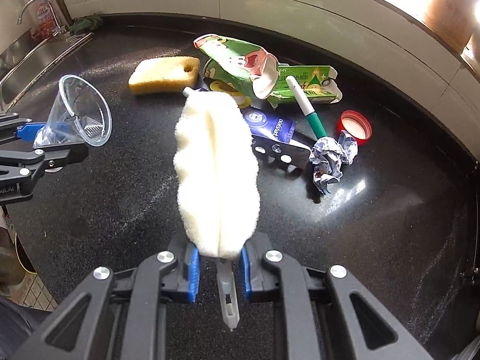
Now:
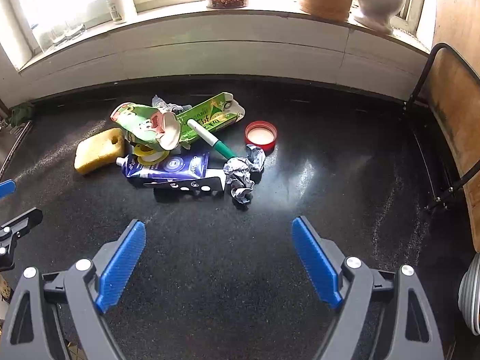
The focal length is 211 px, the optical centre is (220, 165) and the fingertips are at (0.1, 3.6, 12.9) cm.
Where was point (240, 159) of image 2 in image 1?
[335, 142]
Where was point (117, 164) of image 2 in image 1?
[183, 94]
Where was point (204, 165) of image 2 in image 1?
[289, 132]
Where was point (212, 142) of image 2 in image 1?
[307, 111]
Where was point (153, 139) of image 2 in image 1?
[246, 77]
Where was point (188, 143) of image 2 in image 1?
[277, 102]
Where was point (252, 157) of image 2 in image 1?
[343, 146]
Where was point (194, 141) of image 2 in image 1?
[285, 102]
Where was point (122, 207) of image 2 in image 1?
[170, 144]
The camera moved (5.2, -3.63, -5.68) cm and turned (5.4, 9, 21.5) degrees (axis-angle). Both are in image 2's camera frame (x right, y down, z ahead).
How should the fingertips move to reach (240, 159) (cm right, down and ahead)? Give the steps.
Same point in image 1: (335, 142)
Lens distortion: too large to triangulate
Estimated depth ≈ 28.4 cm
Right of the camera = (x - centre x) * depth / focal length = (240 - 220) * 28.4 / 211 = 2.7 cm
Down from the camera = (y - centre y) * depth / focal length = (159 - 165) * 28.4 / 211 = -0.8 cm
Offset = (right, down, depth) - fingertips = (2.7, -0.8, 28.4) - (0.1, 3.6, 12.9) = (2.6, -4.4, 15.5) cm
If I closed now, would that point be between the fingertips? no
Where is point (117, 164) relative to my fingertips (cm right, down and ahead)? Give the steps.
Same point in image 1: (183, 94)
Lens distortion: too large to triangulate
Estimated depth ≈ 31.4 cm
Right of the camera ≈ -16.7 cm
Down from the camera ≈ -0.1 cm
Offset = (right, down, depth) - fingertips = (-16.7, -0.1, 31.4) - (0.1, 3.6, 12.9) = (-16.8, -3.7, 18.5) cm
If I closed now, would that point be between the fingertips? no
